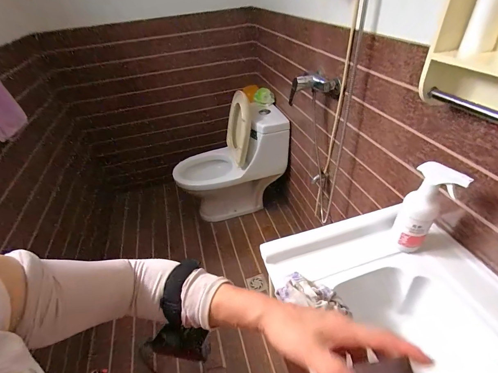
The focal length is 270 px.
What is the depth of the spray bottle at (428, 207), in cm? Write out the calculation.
Opposite edges: (457, 171), (396, 247)
Physical size ≈ 21.2 cm
Size in the image = √((457 - 396)² + (247 - 171)²) = 97 px
Distance = focal length · physical size / size in the image = 270 · 21.2 / 97 = 59.0 cm
